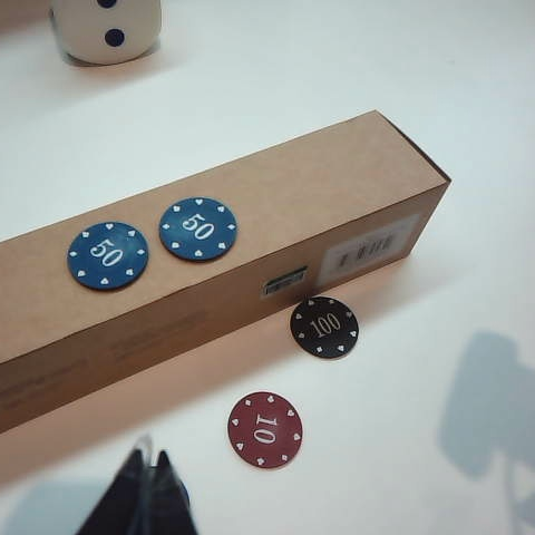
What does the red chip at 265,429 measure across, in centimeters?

3.9 cm

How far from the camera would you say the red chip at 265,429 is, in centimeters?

26.3 cm

